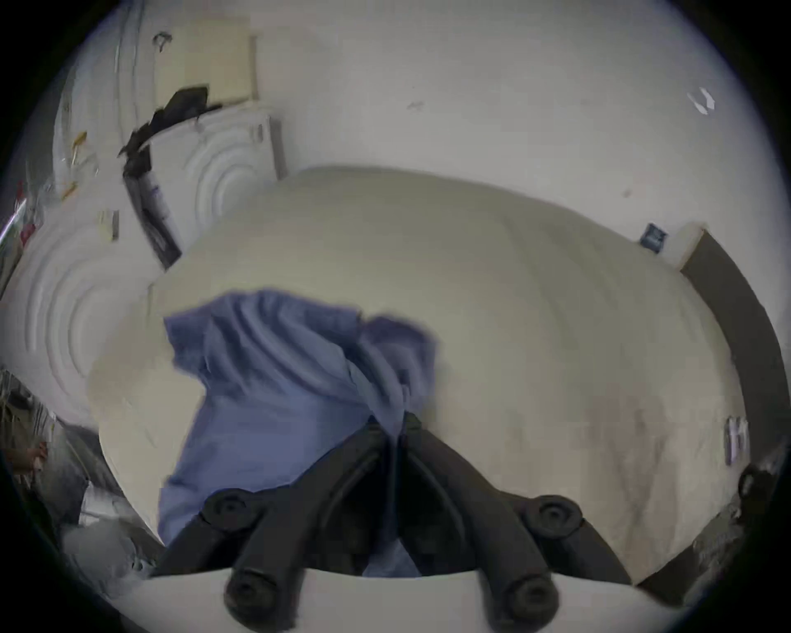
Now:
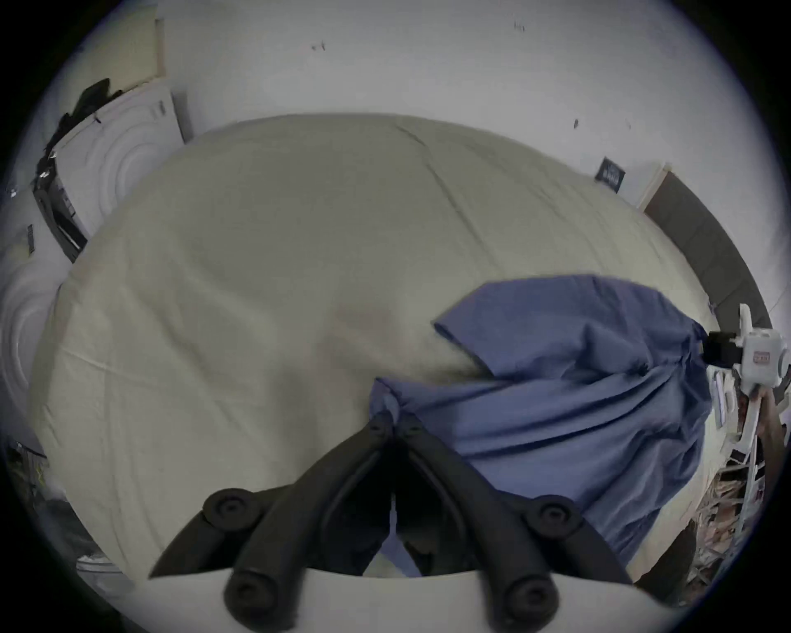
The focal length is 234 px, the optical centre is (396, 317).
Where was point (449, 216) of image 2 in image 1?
[560, 310]
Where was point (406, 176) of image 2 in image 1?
[525, 268]
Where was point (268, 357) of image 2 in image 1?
[481, 409]
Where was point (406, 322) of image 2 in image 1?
[551, 388]
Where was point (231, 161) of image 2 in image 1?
[362, 217]
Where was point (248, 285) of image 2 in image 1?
[450, 356]
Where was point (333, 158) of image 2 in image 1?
[464, 239]
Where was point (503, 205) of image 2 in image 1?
[587, 296]
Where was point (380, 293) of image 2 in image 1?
[536, 369]
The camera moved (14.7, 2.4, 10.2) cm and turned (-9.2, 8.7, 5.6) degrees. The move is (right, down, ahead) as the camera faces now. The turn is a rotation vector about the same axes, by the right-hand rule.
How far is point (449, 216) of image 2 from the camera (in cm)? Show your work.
In image 1: (560, 310)
Lens distortion: too large to triangulate
Depth ~ 24.1 cm
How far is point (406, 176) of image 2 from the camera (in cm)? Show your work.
In image 1: (525, 268)
Lens distortion: too large to triangulate
Depth ~ 28.3 cm
